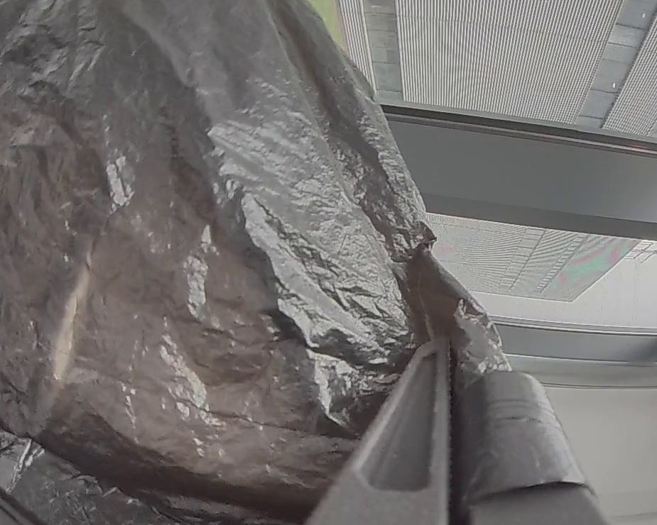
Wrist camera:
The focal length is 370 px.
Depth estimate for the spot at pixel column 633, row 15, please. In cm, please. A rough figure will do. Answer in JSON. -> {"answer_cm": 30}
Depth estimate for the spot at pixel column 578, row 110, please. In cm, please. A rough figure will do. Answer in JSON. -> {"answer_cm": 47}
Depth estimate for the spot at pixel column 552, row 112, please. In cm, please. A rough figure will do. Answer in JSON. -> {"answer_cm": 49}
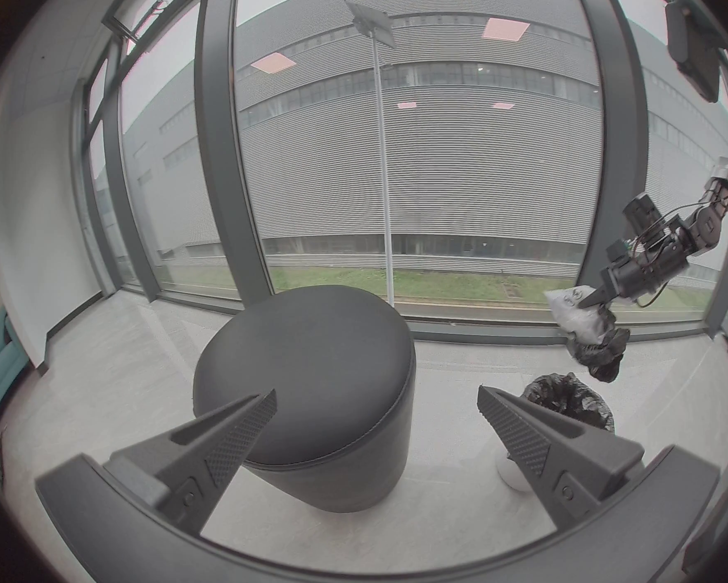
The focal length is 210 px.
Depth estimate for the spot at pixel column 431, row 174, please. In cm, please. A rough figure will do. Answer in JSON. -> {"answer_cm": 63}
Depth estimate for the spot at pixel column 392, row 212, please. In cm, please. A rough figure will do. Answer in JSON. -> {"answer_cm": 73}
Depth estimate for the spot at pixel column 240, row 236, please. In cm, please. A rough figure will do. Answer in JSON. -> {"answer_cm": 85}
